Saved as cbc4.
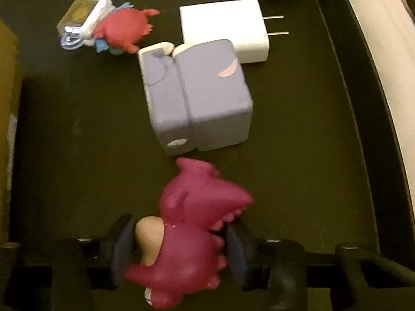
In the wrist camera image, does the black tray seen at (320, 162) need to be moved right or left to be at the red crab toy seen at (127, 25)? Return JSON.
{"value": "left"}
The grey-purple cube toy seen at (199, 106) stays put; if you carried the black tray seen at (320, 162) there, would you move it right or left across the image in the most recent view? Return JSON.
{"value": "left"}
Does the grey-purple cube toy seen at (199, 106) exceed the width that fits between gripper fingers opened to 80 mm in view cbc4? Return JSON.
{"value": false}
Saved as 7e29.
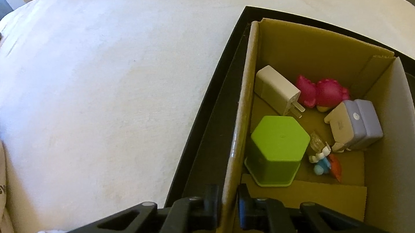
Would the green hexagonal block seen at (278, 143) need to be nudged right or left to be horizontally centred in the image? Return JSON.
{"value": "left"}
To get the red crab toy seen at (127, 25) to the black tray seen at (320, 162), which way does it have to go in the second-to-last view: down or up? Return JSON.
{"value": "down"}
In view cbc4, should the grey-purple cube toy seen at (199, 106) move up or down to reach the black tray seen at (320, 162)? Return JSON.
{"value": "down"}
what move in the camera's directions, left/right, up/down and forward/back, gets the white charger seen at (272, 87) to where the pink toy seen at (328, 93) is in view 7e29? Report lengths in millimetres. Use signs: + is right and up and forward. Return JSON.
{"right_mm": 56, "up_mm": -4, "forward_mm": -5}
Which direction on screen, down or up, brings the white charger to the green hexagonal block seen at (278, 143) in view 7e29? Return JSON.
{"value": "down"}
